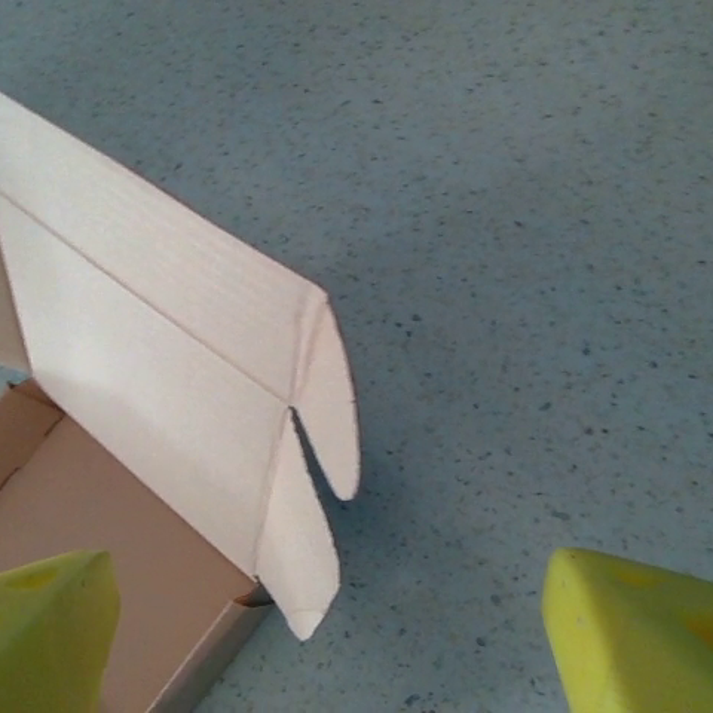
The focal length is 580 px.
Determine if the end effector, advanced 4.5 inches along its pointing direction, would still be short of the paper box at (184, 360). no
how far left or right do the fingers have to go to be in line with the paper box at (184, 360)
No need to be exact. It's 4 centimeters to the left.
